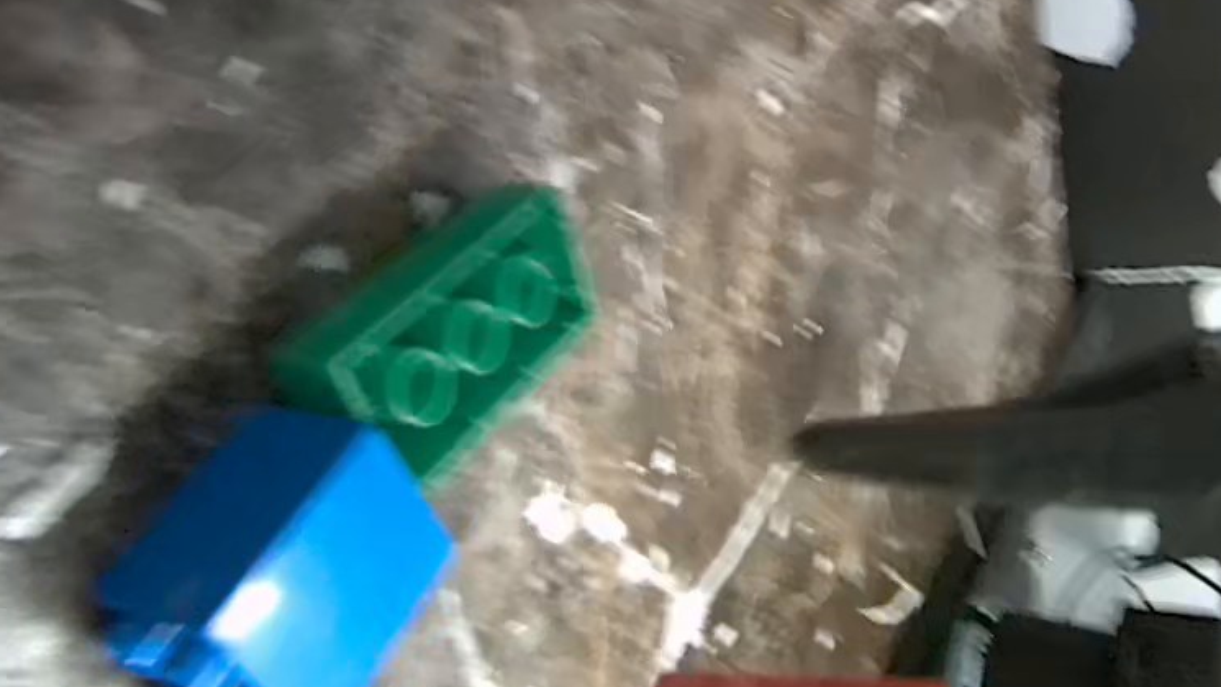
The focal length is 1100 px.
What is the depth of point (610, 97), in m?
0.290
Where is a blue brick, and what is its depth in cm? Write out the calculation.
Location: (263, 599)
Endpoints: (181, 490), (380, 663)
Apparent size = sqrt((380 - 181)^2 + (663 - 490)^2) = 264 px
Real size ≈ 4.2 cm
Depth = focal length * real size / apparent size = 1100 * 4.2 / 264 = 17.5 cm
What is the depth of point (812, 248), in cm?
39.1
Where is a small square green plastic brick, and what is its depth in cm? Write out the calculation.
Location: (449, 332)
Endpoints: (392, 262), (507, 405)
Apparent size = sqrt((507 - 392)^2 + (405 - 262)^2) = 184 px
Real size ≈ 3.6 cm
Depth = focal length * real size / apparent size = 1100 * 3.6 / 184 = 21.5 cm
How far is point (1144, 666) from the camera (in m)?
0.463
